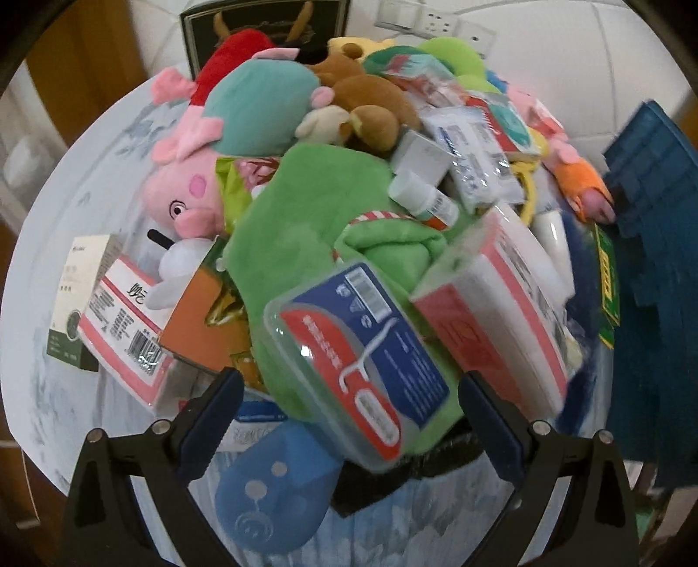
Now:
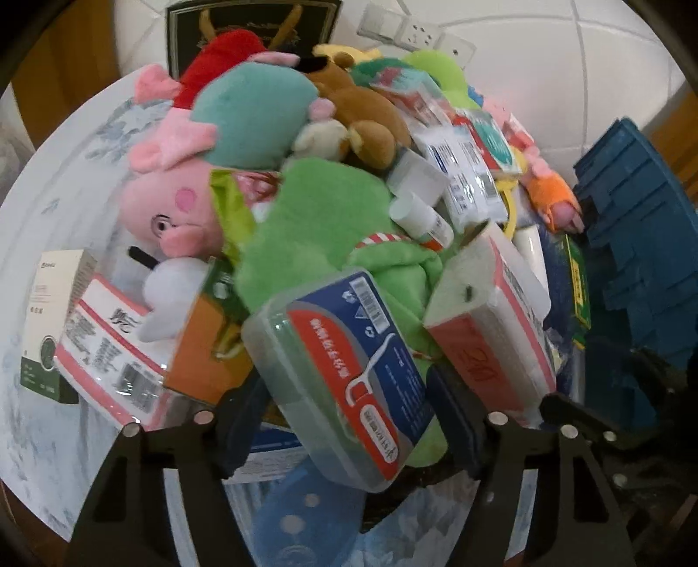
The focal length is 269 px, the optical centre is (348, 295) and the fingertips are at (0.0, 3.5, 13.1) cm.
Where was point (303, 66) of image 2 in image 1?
[305, 59]
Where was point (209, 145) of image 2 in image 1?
[216, 136]
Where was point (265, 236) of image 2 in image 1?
[254, 212]
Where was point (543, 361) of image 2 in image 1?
[548, 346]
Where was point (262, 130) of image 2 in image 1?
[266, 120]
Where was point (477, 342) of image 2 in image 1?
[464, 317]
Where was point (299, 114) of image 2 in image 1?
[301, 103]
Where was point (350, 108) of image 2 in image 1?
[354, 95]
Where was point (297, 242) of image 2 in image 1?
[286, 220]
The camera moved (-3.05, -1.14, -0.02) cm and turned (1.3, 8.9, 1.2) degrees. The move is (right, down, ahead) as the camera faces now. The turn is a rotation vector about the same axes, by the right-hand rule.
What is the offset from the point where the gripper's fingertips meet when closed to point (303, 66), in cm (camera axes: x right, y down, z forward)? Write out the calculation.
In image 1: (305, 59)
Lens distortion: too large to triangulate
Estimated depth ≈ 16.5 cm
Right of the camera ≈ -3.8 cm
Down from the camera ≈ -19.5 cm
From the fingertips = (right, down, depth) - fingertips = (-3.8, -19.5, 16.5) - (0.0, 3.5, 13.1) = (-3.8, -23.0, 3.4) cm
Would the fingertips close on that exact spot? no
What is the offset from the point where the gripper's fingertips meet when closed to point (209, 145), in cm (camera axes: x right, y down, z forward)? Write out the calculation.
In image 1: (216, 136)
Lens distortion: too large to triangulate
Estimated depth ≈ 14.7 cm
Right of the camera ≈ -9.7 cm
Down from the camera ≈ -10.4 cm
From the fingertips = (right, down, depth) - fingertips = (-9.7, -10.4, 14.7) - (0.0, 3.5, 13.1) = (-9.7, -13.9, 1.6) cm
Would the fingertips close on that exact spot? no
